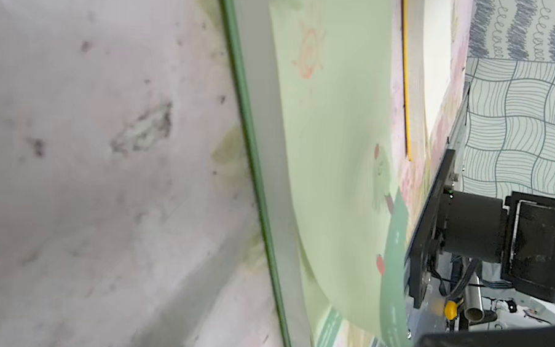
Question: Find out if the spot at (x=334, y=298) is farther than 300 mm from the camera
Answer: No.

Question: How far back from the lens is the spot at (x=61, y=215) in mm? A rough figure will do.
Answer: 64 mm.

Question: What is the depth value of the spot at (x=91, y=198) in mm? A rough figure will do.
Answer: 69 mm.

Question: distance from camera to the spot at (x=125, y=330) in mm? A rough figure will do.
Answer: 81 mm.

Question: I want to know how far the spot at (x=127, y=255) is from the camera. (in mm) A rough figure will do.
Answer: 78 mm.

Question: Estimate the distance from the camera to the spot at (x=275, y=61). (in mm) A rough figure will do.
Answer: 89 mm.

Question: What distance separates the spot at (x=127, y=255) from the spot at (x=91, y=198) in mm? A rough figure will do.
Answer: 14 mm.

Question: Depth reading at the spot at (x=15, y=308) in mm? A rough figure will do.
Answer: 61 mm.

